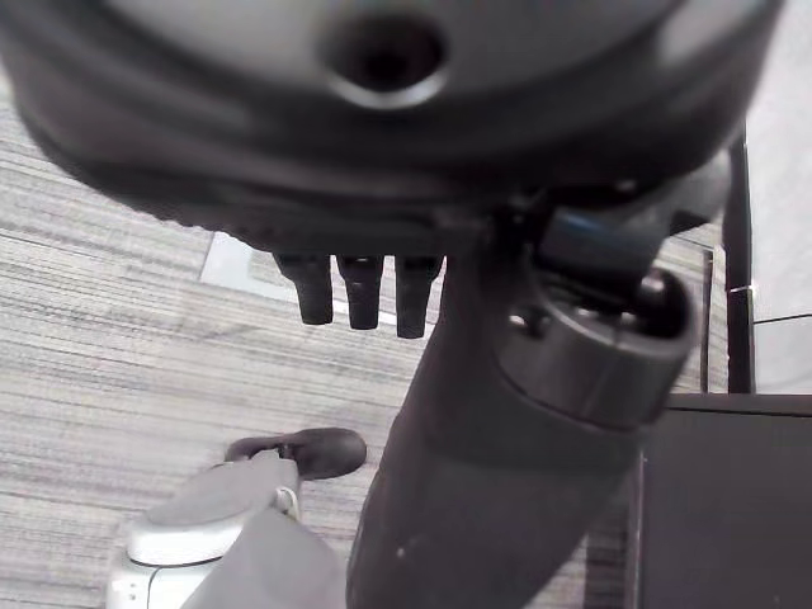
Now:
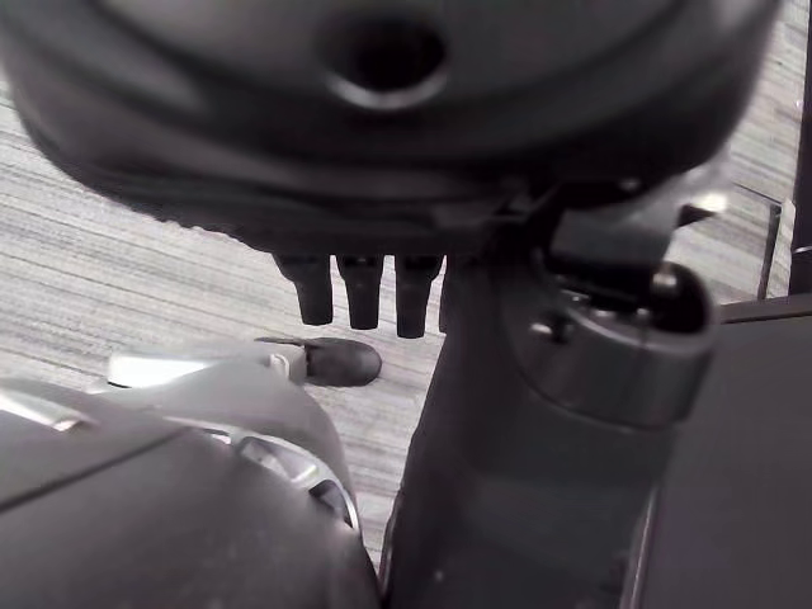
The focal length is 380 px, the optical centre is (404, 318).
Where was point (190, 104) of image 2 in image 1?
on the gripper
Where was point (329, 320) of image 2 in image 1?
on the gripper
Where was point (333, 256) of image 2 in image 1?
on the gripper
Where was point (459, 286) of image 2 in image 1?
on the gripper
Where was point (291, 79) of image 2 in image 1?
on the gripper
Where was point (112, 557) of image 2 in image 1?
out of view
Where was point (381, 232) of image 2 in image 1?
on the gripper
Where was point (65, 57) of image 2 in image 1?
on the gripper
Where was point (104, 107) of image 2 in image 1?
on the gripper
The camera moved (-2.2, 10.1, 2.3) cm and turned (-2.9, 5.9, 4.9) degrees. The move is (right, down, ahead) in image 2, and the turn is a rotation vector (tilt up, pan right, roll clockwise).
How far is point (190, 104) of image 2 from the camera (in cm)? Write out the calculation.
In image 1: it moves with the camera, so can't triangulate
Estimated depth ≈ 4.2 cm
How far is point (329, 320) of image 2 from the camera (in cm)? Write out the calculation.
In image 1: it moves with the camera, so can't triangulate
Estimated depth ≈ 6.6 cm
